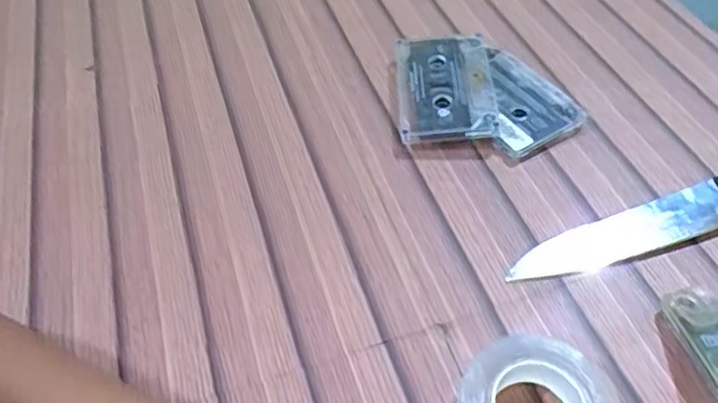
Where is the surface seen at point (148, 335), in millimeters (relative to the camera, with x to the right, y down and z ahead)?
(-109, 69, 335)

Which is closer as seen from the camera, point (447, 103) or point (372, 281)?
point (372, 281)

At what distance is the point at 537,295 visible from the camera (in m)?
0.344

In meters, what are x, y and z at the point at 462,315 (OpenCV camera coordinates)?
(0.054, 0.059, 0.334)

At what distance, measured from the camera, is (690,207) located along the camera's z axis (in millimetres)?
369

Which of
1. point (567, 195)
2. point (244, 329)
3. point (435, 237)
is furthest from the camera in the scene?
point (567, 195)

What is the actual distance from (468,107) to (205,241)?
188 mm

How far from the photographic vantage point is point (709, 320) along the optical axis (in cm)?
31.3

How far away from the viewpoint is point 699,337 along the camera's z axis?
305mm

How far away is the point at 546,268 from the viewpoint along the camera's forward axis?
35.2 cm

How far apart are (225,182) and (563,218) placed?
21.4 cm

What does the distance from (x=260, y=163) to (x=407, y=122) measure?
0.098 metres

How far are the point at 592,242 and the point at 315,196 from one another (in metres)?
0.165

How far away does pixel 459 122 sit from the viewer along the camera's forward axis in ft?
1.351

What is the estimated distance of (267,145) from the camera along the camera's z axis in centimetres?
40.3

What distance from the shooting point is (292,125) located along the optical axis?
1.377ft

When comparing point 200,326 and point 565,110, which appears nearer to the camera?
point 200,326

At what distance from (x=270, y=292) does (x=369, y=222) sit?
7.6 cm

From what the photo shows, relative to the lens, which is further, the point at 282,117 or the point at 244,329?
the point at 282,117

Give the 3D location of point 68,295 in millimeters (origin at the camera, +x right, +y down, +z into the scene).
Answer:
(-157, 51, 351)

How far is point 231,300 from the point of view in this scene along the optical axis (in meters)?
0.344

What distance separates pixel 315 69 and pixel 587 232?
0.253 m

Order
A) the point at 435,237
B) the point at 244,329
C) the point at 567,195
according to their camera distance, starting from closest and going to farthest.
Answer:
the point at 244,329 → the point at 435,237 → the point at 567,195
